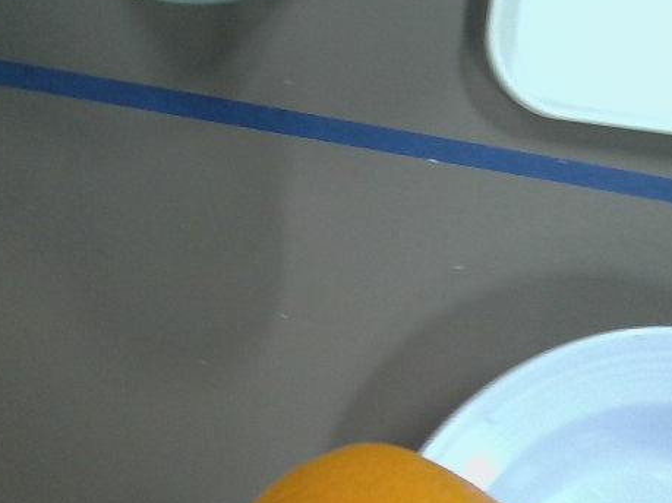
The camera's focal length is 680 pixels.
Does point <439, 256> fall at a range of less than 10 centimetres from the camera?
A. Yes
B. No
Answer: B
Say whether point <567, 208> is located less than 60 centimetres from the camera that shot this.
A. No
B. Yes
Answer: B
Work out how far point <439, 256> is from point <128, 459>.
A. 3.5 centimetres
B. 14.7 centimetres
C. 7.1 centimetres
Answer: B
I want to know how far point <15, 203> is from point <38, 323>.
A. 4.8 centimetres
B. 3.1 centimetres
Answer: A
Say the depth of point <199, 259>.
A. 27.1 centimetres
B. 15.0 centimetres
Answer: A
